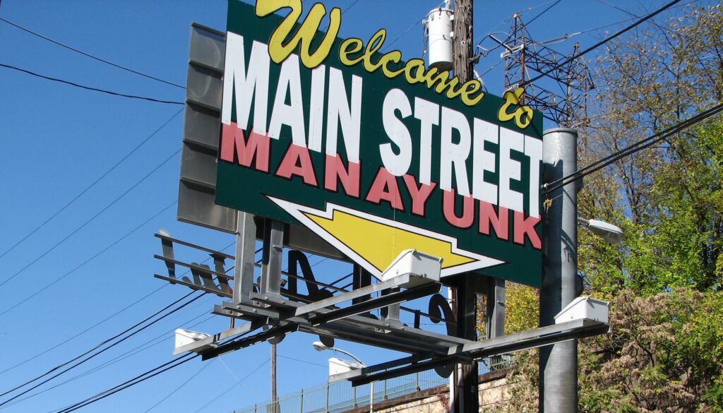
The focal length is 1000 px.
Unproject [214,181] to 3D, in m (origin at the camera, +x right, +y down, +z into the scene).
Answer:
(-1.80, -0.30, 12.16)

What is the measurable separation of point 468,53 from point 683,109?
20.1m

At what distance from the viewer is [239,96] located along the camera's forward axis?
12.0m

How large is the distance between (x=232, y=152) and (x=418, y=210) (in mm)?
2748

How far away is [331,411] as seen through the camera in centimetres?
3048

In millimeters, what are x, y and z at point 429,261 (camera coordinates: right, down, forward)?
(720, 582, 10531)

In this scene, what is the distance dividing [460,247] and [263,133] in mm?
3236

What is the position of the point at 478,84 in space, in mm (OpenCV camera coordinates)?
(1676, -1752, 14297)

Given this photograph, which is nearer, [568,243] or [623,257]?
[568,243]

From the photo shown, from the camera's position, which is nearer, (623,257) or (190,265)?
(190,265)

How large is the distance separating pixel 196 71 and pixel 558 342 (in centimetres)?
563

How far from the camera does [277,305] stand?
457 inches

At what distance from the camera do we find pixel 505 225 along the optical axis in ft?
46.0

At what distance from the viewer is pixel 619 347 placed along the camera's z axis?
845 inches

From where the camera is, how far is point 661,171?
32.0 metres

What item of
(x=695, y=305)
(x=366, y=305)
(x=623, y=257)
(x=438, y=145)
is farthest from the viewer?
(x=623, y=257)

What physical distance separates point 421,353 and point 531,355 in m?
8.51

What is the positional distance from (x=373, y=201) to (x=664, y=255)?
18928mm

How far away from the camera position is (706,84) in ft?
107

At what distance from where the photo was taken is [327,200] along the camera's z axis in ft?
40.8

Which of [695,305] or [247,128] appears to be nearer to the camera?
[247,128]

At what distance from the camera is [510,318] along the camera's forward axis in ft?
111

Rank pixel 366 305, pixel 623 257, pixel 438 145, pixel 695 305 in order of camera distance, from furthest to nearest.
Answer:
pixel 623 257
pixel 695 305
pixel 438 145
pixel 366 305
